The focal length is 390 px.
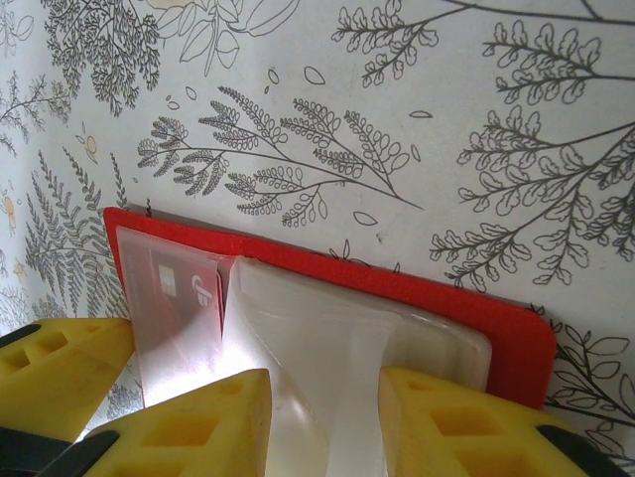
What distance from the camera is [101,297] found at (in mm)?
193

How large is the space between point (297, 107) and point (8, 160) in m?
0.217

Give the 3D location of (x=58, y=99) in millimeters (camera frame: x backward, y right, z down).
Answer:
(-173, -119, -62)

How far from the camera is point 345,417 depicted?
0.107 meters

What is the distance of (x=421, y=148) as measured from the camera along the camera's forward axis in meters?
0.083

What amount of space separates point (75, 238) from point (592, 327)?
215 millimetres

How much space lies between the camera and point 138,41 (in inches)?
5.16

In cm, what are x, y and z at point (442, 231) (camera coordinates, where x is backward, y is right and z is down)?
(-8.5, 2.7, -0.2)

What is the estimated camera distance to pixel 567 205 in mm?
70

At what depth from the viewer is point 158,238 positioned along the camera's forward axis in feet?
0.455

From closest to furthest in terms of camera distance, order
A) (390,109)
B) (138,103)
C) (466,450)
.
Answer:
1. (466,450)
2. (390,109)
3. (138,103)

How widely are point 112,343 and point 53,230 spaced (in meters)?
0.089

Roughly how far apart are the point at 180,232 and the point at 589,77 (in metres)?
0.119

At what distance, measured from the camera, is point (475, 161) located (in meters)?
0.078

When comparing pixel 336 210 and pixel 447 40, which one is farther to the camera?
pixel 336 210

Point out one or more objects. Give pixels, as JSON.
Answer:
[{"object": "raised clear sleeve", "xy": [317, 338]}]

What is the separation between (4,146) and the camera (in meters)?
0.224

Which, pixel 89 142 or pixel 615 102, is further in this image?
pixel 89 142
